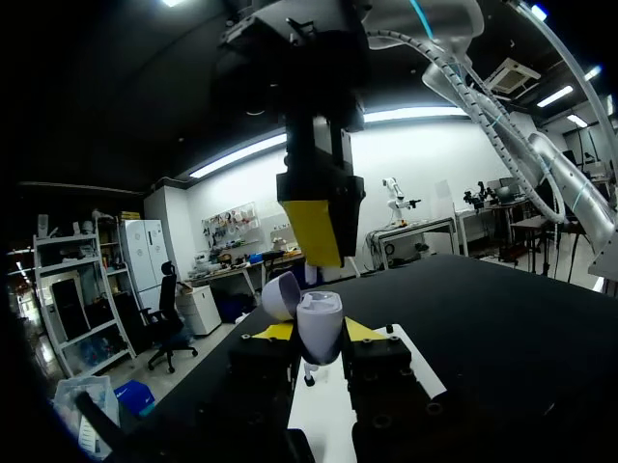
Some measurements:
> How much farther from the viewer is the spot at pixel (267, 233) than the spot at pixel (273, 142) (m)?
0.44
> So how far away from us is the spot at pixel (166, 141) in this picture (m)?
2.50
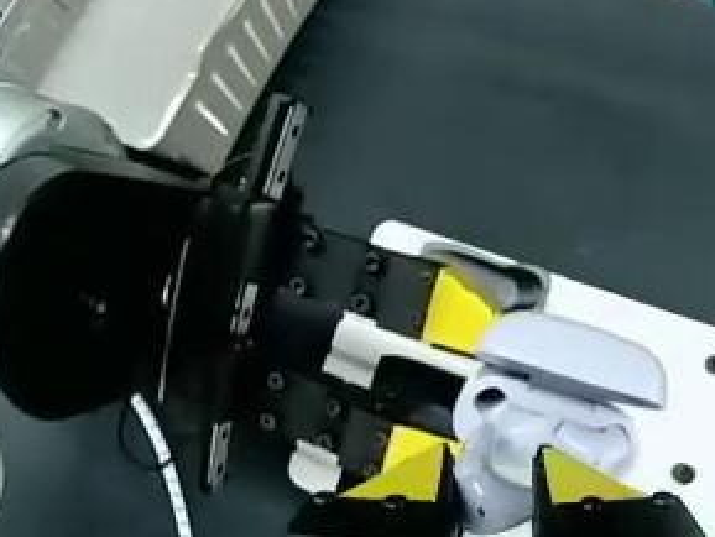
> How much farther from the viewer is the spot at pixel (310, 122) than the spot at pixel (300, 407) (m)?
0.18
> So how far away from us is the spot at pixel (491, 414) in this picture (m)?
0.12
